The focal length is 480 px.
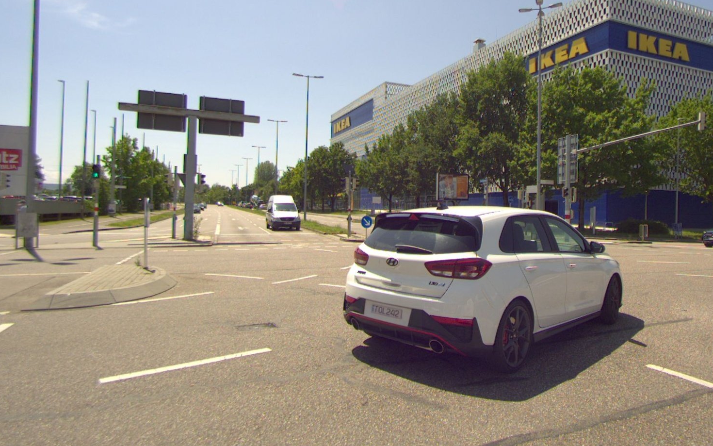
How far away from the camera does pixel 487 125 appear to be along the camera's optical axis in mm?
54931

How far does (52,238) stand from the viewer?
69.6ft

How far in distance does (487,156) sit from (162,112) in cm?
3478

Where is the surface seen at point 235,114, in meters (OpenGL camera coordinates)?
(-5.87, 5.11, -23.80)

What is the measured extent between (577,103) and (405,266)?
4574 cm

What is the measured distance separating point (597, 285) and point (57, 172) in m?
61.7

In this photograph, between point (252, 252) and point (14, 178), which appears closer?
point (252, 252)

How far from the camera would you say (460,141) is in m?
54.8

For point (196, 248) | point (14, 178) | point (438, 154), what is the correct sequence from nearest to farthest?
point (196, 248)
point (14, 178)
point (438, 154)

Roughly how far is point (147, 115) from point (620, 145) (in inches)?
1416

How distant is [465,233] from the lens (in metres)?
4.02

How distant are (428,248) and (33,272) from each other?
957cm

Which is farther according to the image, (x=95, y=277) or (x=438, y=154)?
(x=438, y=154)

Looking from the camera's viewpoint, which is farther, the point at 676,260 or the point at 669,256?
the point at 669,256

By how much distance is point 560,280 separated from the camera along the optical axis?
492cm

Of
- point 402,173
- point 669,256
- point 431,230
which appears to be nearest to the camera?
point 431,230

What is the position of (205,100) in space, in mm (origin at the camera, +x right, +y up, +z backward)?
(-7345, 5785, -23960)

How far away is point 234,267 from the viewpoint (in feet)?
37.3

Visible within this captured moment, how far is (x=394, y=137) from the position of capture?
77307 millimetres

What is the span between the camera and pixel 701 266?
38.2 ft

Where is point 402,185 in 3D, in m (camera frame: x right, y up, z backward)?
(7.37, 5.74, -74.85)

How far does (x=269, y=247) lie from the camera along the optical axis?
1738 cm

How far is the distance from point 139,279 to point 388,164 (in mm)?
68470
